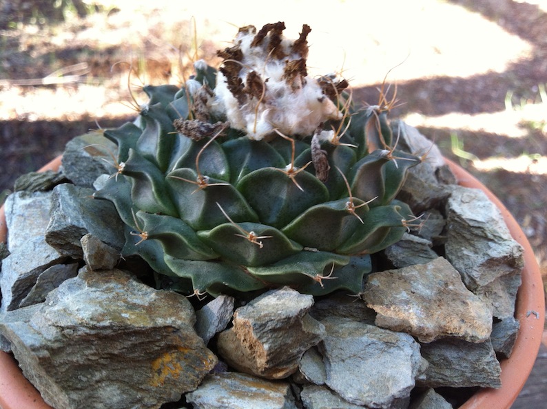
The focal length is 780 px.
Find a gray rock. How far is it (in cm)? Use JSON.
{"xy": [483, 250], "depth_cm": 23.8}
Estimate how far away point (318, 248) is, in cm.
21.1
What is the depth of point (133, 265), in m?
0.228
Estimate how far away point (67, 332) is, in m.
0.198
